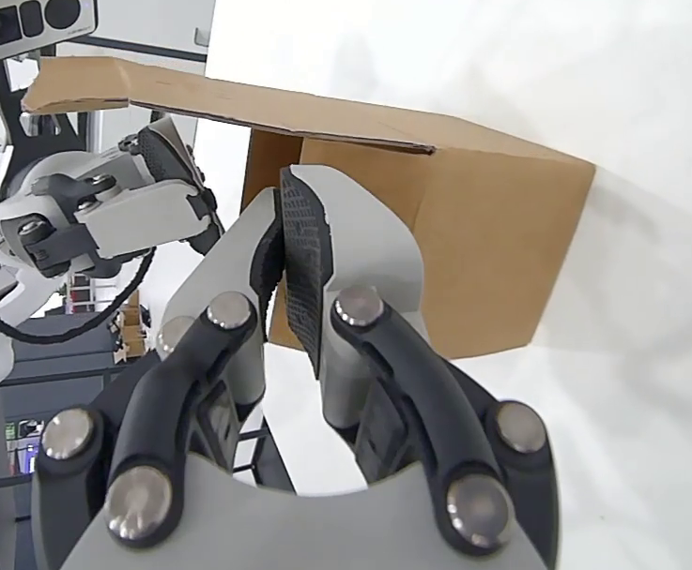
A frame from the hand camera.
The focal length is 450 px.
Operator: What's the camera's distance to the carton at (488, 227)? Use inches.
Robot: 5.8
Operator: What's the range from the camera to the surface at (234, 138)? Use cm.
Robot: 48.2
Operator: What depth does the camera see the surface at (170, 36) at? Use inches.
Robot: 28.7
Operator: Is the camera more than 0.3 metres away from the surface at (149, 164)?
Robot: no
